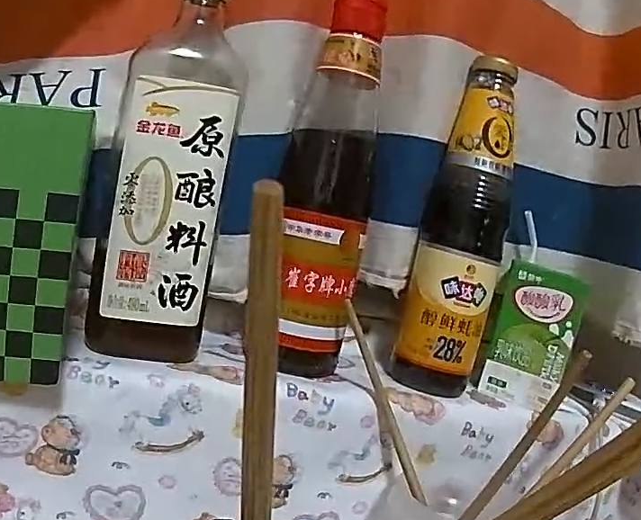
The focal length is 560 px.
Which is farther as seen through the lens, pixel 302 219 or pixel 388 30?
pixel 388 30

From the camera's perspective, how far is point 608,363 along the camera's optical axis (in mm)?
521

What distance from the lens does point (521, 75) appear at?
1.313 ft

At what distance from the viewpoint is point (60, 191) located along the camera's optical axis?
0.735 feet

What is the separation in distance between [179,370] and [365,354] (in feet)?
0.36

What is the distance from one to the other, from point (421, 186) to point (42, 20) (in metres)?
0.28

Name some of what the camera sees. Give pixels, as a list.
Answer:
- upright chopstick [262, 371]

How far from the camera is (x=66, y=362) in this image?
26.6 cm

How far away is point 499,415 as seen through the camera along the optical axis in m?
0.37

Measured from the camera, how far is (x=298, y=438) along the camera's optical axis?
31.1 centimetres

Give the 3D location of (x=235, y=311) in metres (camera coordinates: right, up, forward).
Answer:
(-0.059, -0.036, 0.379)

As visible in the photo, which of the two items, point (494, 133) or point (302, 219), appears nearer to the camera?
point (302, 219)

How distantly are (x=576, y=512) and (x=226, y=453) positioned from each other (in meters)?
0.32

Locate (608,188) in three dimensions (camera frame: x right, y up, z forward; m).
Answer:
(0.241, 0.072, 0.421)

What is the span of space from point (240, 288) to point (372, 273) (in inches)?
3.73

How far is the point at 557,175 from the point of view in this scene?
1.441 ft

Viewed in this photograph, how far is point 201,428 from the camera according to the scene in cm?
28.8

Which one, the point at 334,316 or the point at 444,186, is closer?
the point at 334,316
